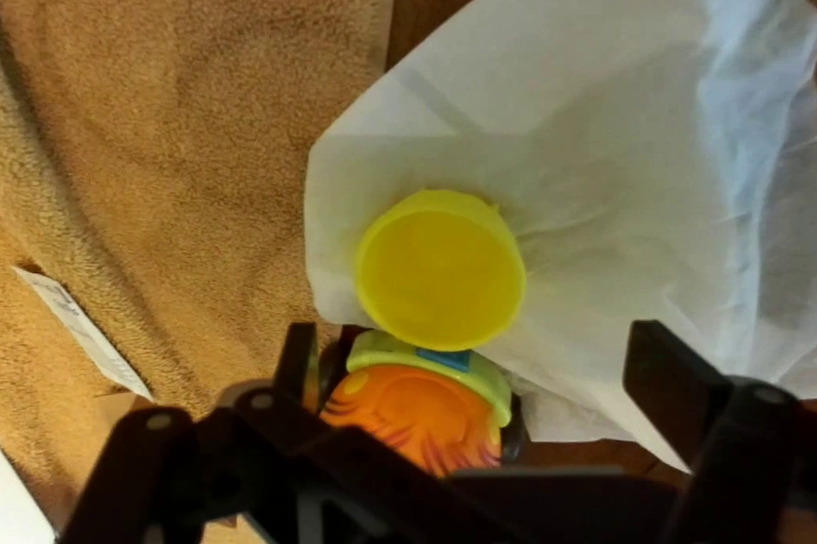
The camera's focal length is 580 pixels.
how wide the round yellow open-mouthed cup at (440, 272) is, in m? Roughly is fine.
Approximately 0.06 m.
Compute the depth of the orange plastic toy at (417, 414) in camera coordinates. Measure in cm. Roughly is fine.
Approximately 23 cm.
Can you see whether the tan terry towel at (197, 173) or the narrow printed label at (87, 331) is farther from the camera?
The narrow printed label.
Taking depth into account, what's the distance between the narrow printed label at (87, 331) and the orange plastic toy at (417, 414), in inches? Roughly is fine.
Approximately 7 in.
